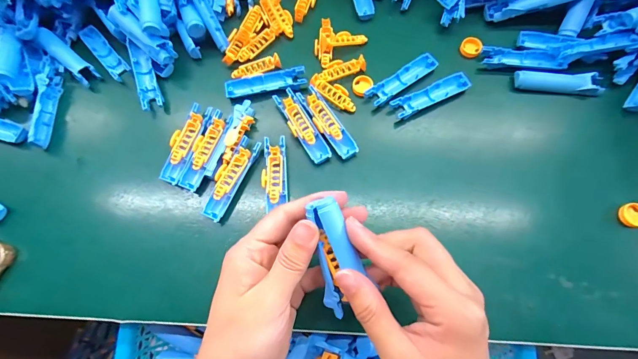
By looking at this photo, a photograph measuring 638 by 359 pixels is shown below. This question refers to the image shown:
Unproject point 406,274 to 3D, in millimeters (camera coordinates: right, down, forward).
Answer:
(47, 51, 176)

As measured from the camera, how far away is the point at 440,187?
0.326 m

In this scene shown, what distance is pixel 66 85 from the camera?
0.336 meters

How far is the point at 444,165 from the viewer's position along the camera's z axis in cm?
32.5

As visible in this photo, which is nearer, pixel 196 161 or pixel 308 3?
pixel 196 161

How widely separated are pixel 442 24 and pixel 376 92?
0.331 feet

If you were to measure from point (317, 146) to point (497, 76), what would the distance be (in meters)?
0.193

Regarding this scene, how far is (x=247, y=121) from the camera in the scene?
29.7cm

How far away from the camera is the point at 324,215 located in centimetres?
19.3

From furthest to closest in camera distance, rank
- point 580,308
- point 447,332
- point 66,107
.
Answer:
point 66,107
point 580,308
point 447,332

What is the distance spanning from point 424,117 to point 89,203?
34.5 cm

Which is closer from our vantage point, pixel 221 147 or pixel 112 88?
pixel 221 147

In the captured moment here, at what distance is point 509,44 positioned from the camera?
1.090ft

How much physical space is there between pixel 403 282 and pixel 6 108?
0.405 metres

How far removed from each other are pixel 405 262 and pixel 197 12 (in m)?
0.300

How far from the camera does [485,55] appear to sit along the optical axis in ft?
1.048

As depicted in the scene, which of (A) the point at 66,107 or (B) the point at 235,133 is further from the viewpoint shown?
(A) the point at 66,107

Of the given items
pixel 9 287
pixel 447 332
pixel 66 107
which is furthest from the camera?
pixel 66 107

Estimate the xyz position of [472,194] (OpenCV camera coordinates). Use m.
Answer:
(0.151, 0.015, 0.323)

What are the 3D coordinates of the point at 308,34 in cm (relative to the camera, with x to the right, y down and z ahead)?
(-1.1, -15.3, 34.6)

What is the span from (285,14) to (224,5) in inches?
2.57

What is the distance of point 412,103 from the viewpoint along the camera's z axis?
1.005ft

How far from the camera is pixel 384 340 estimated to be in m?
0.176
